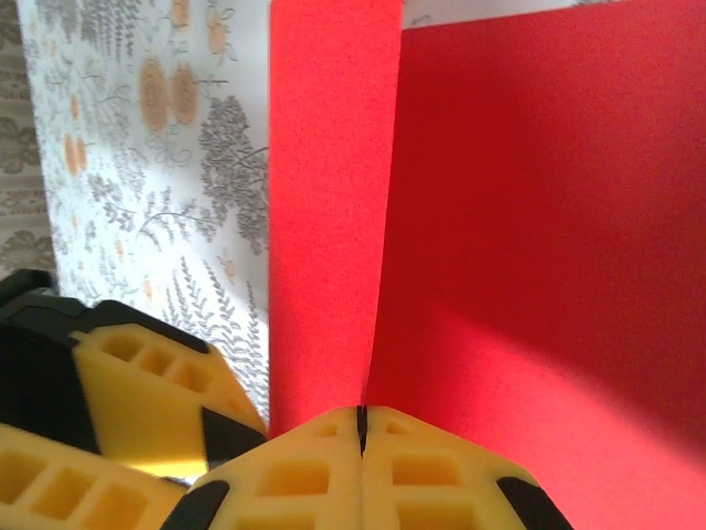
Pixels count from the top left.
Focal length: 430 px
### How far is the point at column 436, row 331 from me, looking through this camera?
Approximately 12.5 cm.

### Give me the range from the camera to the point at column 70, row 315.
It's 13.1 cm away.

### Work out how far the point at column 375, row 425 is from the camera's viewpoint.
8.0 cm or so.

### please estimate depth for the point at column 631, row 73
8.2 cm, roughly.

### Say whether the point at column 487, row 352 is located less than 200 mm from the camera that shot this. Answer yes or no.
Yes.

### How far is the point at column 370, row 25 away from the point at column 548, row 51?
Straight line: 3.9 cm.

